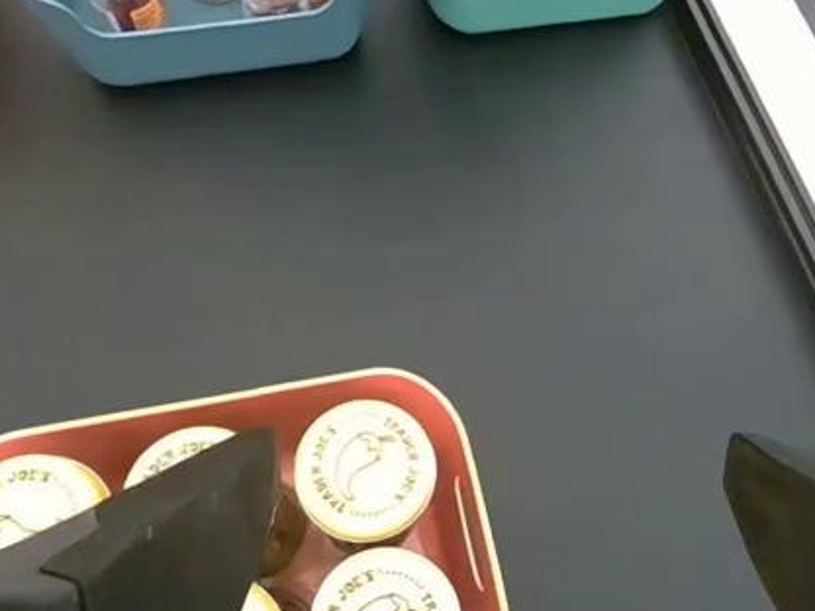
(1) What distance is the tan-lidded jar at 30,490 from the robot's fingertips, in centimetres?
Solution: My estimate: 18.2 centimetres.
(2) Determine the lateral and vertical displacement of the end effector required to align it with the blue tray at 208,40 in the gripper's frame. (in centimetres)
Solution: The sideways and vertical offset from the gripper's axis to the blue tray at 208,40 is 15.4 centimetres to the left and 9.4 centimetres up.
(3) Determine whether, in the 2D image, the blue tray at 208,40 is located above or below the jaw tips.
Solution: In the 2D image, the blue tray at 208,40 is above the jaw tips.
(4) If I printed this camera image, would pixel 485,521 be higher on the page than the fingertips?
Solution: No.
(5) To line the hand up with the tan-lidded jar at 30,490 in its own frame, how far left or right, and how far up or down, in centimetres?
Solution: Go 15.0 centimetres to the left and 6.3 centimetres down.
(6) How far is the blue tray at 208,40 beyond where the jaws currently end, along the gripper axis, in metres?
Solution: About 0.318 metres, forward only.
